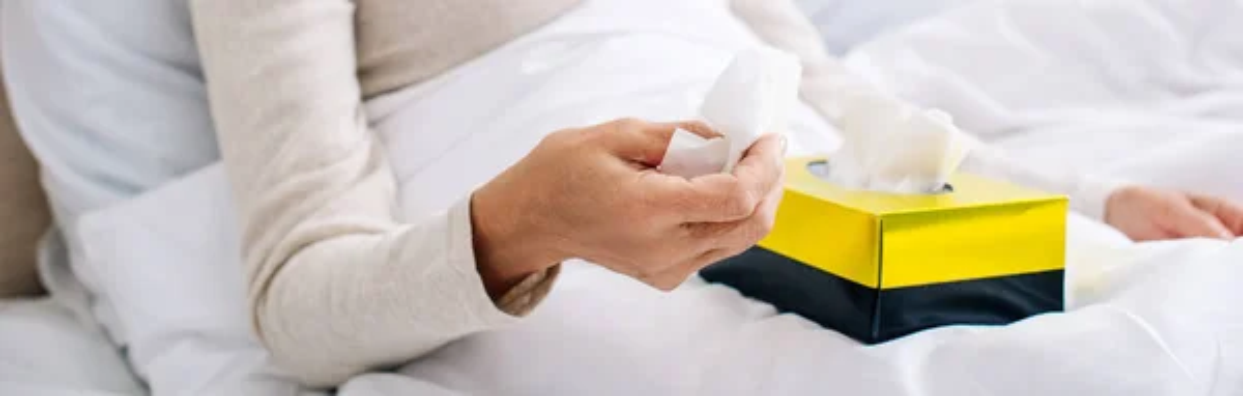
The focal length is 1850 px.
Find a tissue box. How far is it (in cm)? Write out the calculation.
Location: (904, 258)
Endpoints: (701, 274), (1061, 253)
Size in the image = sqrt((1061 - 701)**2 + (274 - 253)**2) = 361 px
Physical size ~ 21.6 cm
Distance = focal length * physical size / size in the image = 1850 * 21.6 / 361 = 110.7 cm
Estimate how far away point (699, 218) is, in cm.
96.7
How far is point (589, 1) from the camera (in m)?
1.440
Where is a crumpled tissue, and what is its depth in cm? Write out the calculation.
Location: (895, 146)
Endpoints: (842, 139), (966, 154)
Size in the image = sqrt((966 - 842)**2 + (154 - 139)**2) = 125 px
Physical size ~ 7.8 cm
Distance = focal length * physical size / size in the image = 1850 * 7.8 / 125 = 115.4 cm
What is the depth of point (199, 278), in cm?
139.3
